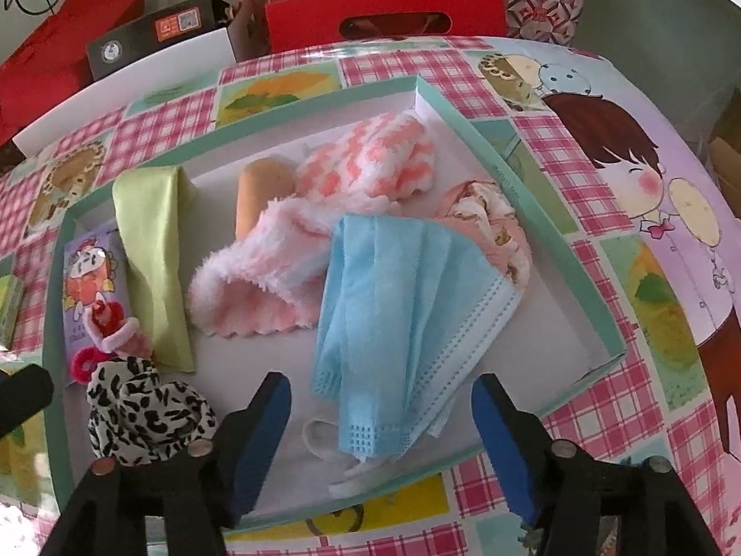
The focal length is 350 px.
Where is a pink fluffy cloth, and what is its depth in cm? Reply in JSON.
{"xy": [264, 283], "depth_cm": 13.8}
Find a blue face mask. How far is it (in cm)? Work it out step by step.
Pixel: (414, 307)
Edge pixels: (395, 457), (434, 222)
Size in the image = sqrt((434 - 395)**2 + (457 - 222)**2) = 238 px
True size ~ 8.8 cm
Depth = focal length * true size / size in the image = 350 * 8.8 / 238 = 12.9 cm
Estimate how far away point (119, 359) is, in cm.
12.5
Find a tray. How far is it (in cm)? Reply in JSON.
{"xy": [564, 332], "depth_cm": 16.2}
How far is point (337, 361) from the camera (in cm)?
13.9
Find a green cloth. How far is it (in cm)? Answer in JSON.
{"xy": [149, 197], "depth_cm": 15.6}
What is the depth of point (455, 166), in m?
0.214
